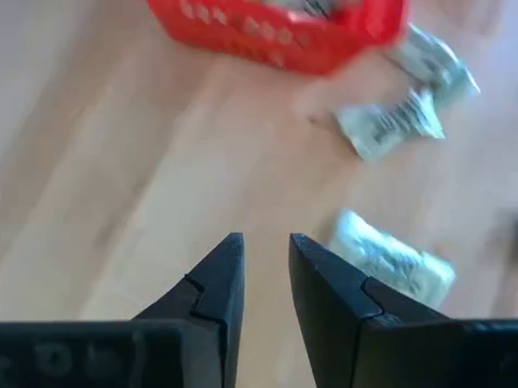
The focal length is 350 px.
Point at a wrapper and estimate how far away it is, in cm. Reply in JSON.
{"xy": [409, 269], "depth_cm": 16.7}
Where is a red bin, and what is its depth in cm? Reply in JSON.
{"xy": [250, 30], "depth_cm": 15.1}
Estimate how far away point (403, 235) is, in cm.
17.4
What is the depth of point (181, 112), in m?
0.179
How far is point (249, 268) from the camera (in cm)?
16.7
